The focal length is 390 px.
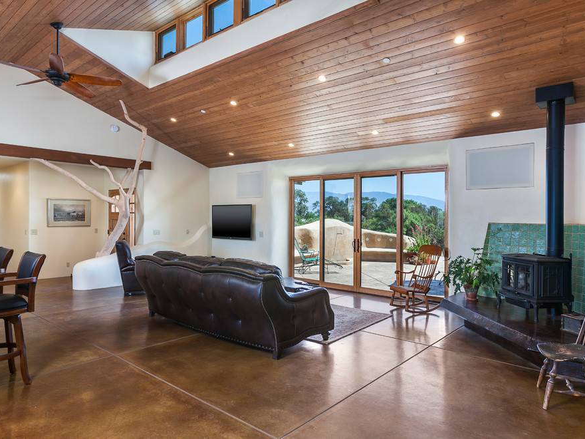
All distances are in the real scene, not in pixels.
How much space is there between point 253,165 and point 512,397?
6922 mm

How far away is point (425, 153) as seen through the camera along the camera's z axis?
640 centimetres

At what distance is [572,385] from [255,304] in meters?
2.70

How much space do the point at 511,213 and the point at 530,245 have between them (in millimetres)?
543

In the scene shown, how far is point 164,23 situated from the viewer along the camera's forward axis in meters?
6.32

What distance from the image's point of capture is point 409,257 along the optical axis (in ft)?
22.7

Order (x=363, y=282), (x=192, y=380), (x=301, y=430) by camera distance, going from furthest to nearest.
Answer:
1. (x=363, y=282)
2. (x=192, y=380)
3. (x=301, y=430)

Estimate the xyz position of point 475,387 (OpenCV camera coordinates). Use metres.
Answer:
(1.49, 1.36, 3.14)

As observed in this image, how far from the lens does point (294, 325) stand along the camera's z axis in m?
3.85

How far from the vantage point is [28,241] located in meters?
8.35

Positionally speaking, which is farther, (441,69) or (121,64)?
(121,64)

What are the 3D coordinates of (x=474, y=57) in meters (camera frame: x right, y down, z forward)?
(1.96, -1.74, 4.15)

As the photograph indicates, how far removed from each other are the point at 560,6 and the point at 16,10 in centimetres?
588

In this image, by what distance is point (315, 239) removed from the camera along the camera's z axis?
829 centimetres

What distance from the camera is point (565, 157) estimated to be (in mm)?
5085

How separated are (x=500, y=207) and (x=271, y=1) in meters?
4.25

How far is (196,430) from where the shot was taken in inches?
97.2

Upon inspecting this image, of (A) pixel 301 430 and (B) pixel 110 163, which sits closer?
(A) pixel 301 430

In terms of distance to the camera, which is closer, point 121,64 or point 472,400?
point 472,400

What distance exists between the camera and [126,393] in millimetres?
2975

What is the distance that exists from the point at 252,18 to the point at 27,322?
4.86 m

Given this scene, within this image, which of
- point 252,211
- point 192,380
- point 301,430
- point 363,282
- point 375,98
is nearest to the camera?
point 301,430

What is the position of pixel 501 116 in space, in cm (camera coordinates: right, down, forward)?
(279, -138, 516)
